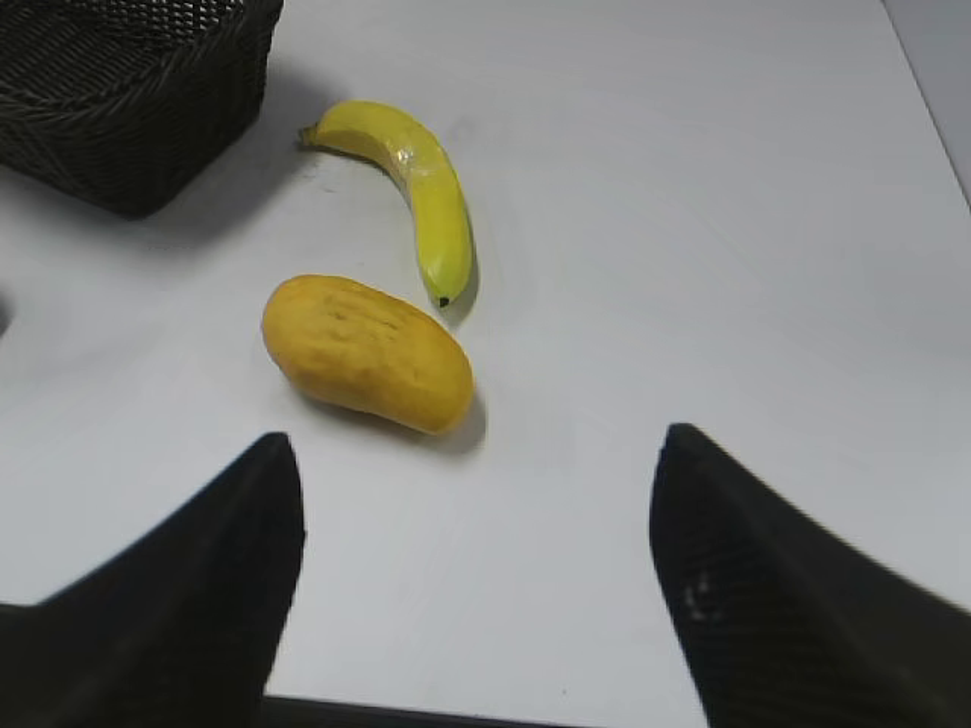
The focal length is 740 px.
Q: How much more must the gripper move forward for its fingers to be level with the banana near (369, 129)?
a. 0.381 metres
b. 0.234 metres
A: a.
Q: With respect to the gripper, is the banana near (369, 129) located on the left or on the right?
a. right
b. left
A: b.
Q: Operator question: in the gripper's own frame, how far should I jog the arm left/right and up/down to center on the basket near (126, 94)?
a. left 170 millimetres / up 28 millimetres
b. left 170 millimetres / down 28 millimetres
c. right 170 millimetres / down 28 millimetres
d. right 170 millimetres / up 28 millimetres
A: a.
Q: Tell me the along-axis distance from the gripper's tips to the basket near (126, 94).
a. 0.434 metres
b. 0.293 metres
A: b.
